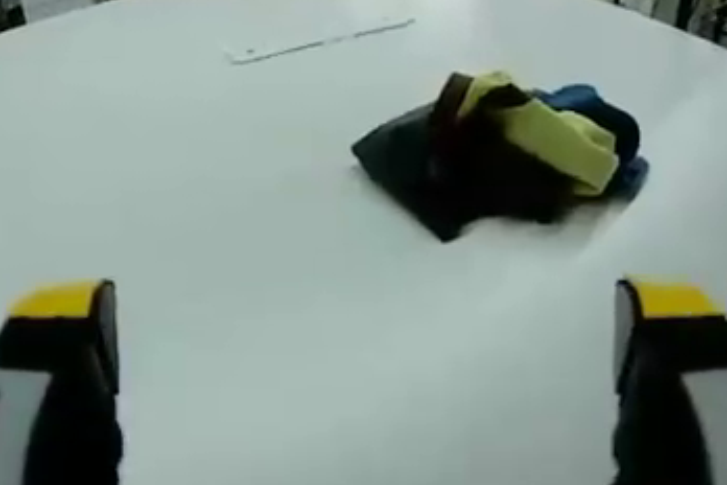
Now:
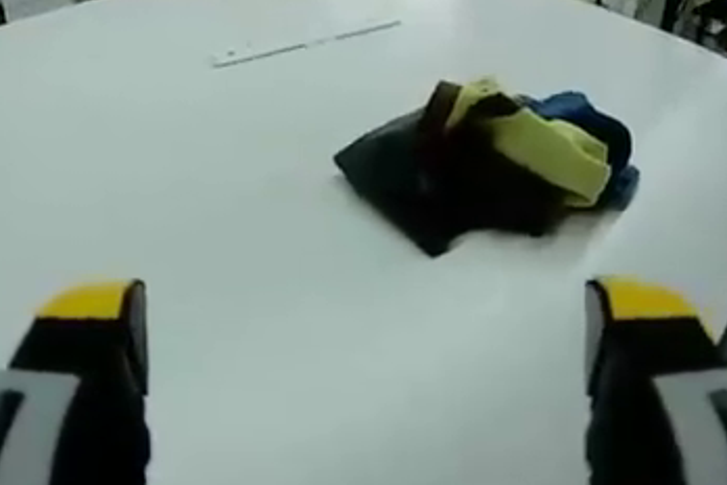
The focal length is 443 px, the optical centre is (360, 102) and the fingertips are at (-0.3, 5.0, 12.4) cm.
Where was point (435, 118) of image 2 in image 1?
[447, 108]
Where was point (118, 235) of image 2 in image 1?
[132, 227]
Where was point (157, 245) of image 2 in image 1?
[166, 241]
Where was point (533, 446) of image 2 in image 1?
[540, 440]
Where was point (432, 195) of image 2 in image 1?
[442, 181]
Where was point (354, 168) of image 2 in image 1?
[369, 157]
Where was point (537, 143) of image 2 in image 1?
[547, 132]
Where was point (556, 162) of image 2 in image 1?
[565, 151]
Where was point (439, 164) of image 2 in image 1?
[451, 152]
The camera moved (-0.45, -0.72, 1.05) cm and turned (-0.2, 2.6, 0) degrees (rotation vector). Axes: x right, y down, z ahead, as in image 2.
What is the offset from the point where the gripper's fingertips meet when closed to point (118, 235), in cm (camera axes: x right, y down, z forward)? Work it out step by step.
Same point in image 1: (132, 227)
Lens distortion: too large to triangulate
Depth by eye ≈ 28.5 cm
Right of the camera ≈ -18.1 cm
Down from the camera ≈ 9.9 cm
Offset = (right, down, depth) - fingertips = (-18.1, 9.9, 28.5) - (-0.3, 5.0, 12.4) = (-17.8, 4.9, 16.1) cm
Is that point where the fingertips would close? no
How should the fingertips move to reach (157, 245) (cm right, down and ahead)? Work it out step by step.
Same point in image 1: (166, 241)
Lens distortion: too large to triangulate
Depth by eye ≈ 28.1 cm
Right of the camera ≈ -14.5 cm
Down from the camera ≈ 10.2 cm
Offset = (right, down, depth) - fingertips = (-14.5, 10.2, 28.1) - (-0.3, 5.0, 12.4) = (-14.2, 5.2, 15.7) cm
Is that point where the fingertips would close? no
